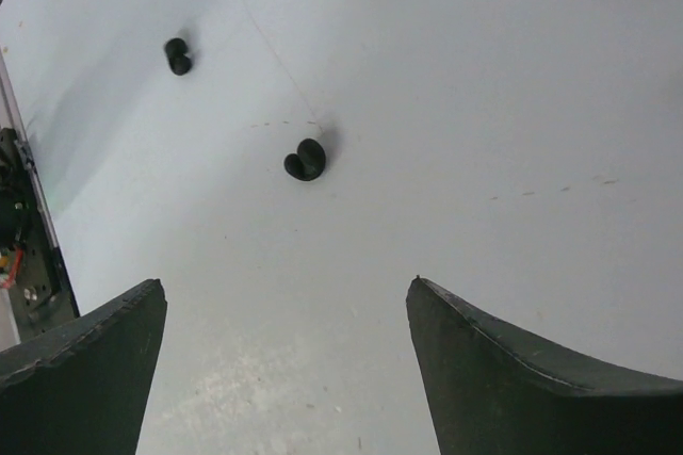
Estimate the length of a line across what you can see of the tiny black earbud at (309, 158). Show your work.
Actual size ≈ 2.5 cm
Endpoints: (292, 176), (321, 147)
Apparent size = sqrt((321 - 292)^2 + (176 - 147)^2) = 41 px
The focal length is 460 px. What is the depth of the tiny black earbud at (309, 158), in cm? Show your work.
Distance = focal length * actual size / apparent size = 460 * 2.5 / 41 = 28.0 cm
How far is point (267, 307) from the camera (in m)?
0.306
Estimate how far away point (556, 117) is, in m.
0.205
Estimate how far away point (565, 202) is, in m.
0.204
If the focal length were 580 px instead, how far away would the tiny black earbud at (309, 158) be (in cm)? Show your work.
Distance = focal length * actual size / apparent size = 580 * 2.5 / 41 = 35.4 cm
